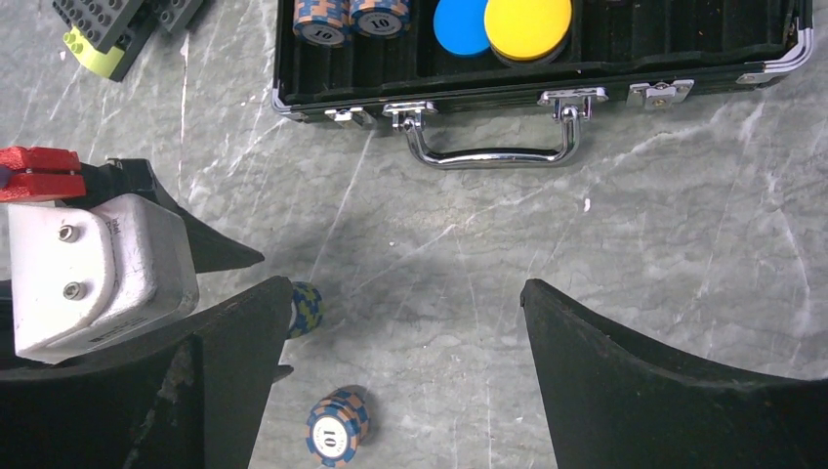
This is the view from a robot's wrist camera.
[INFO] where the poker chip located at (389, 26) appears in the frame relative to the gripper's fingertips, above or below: above
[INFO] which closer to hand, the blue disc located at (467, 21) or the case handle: the case handle
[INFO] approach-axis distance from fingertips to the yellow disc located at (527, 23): 17 centimetres
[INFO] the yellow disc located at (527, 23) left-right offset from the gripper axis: right 7 centimetres
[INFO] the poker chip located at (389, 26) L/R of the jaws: left
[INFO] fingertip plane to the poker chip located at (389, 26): 20 centimetres
